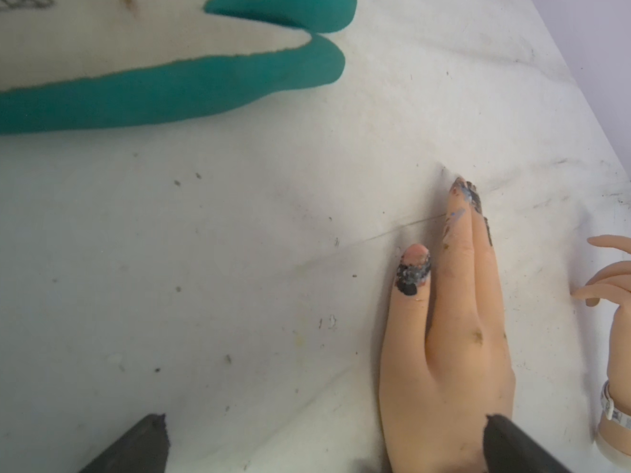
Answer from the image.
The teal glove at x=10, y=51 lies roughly 0.12 metres from the fingertips.
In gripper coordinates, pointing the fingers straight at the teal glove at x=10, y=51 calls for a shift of 0.07 metres left and 0.09 metres up.
